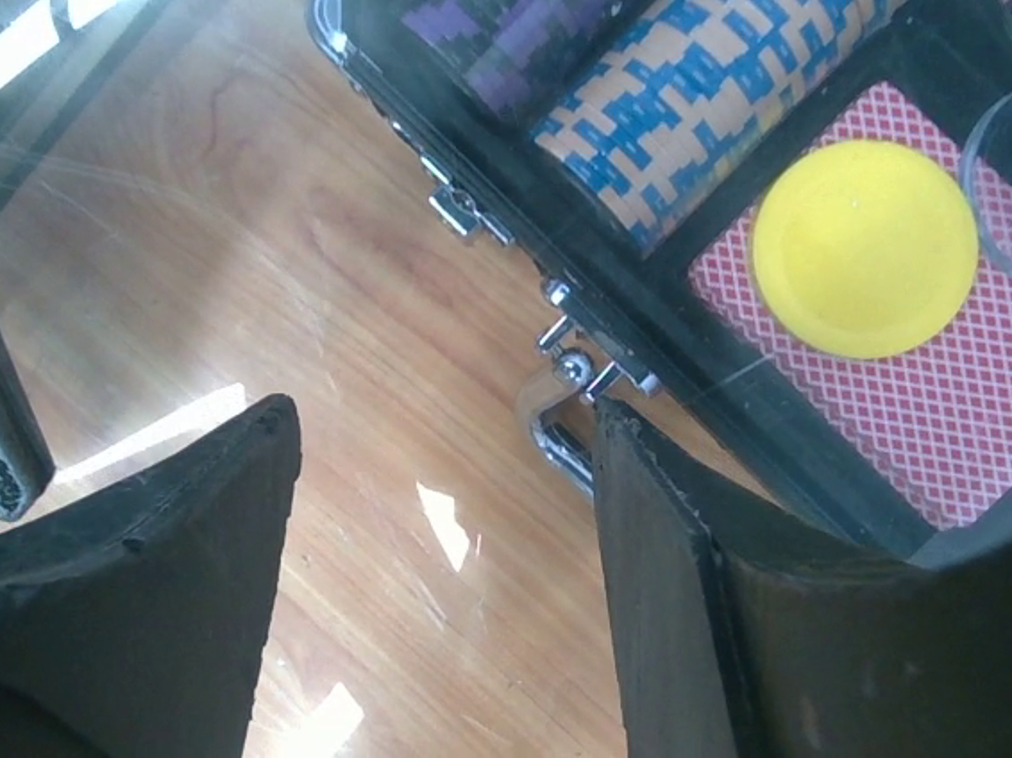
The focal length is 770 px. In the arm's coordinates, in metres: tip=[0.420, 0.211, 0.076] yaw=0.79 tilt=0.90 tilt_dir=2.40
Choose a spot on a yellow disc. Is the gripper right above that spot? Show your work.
Yellow disc: pixel (866, 235)
Going straight down, the gripper lands at: (457, 395)
Gap right in the image ≈ 0.095 m
Gap up in the image ≈ 0.038 m
Image right, in the arm's axes = (cos(yaw), sin(yaw)) = (cos(0.79), sin(0.79)) = (0.704, 0.710)
Image up, in the arm's axes = (-sin(yaw), cos(yaw)) = (-0.710, 0.704)
Move = gap right × image right + gap up × image up = 0.095 × (0.704, 0.710) + 0.038 × (-0.710, 0.704) = (0.040, 0.094) m
New position = tip + move = (0.420, 0.211) + (0.040, 0.094) = (0.460, 0.305) m
Length of the move = √(0.040² + 0.094²) = 0.102 m
Lined up (within 0.02 m)? 0.102 ≥ 0.02, so no
